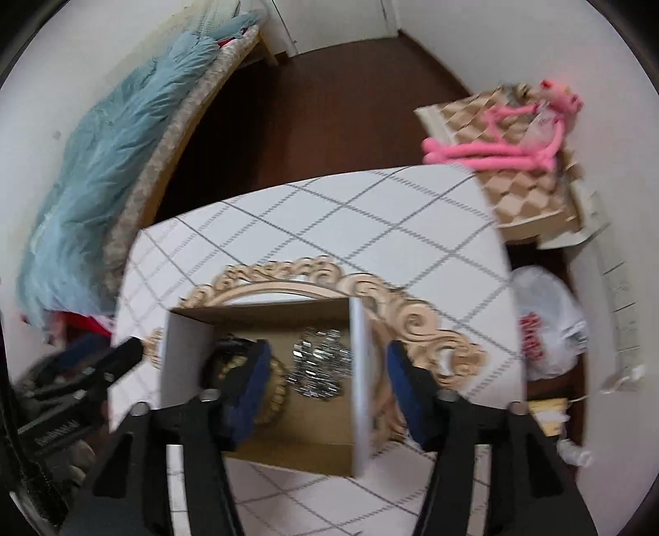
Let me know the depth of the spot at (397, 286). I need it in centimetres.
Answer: ~22.6 centimetres
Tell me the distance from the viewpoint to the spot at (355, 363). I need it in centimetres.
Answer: ~14.6 centimetres
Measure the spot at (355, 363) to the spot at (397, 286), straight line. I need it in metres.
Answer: ~0.103 metres
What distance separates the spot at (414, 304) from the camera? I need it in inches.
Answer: ~8.5 inches
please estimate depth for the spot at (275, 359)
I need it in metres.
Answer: ~0.230 metres
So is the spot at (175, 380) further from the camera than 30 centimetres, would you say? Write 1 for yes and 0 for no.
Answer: 0
